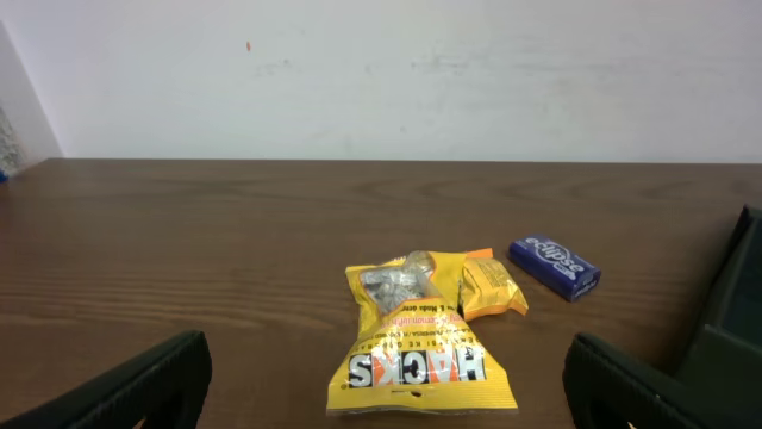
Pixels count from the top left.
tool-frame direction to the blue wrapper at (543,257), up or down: down
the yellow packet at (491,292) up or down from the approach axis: down
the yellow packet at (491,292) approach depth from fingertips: 7.3 inches
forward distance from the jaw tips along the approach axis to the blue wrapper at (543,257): 9.2 inches
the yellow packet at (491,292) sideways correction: 3.5 inches right
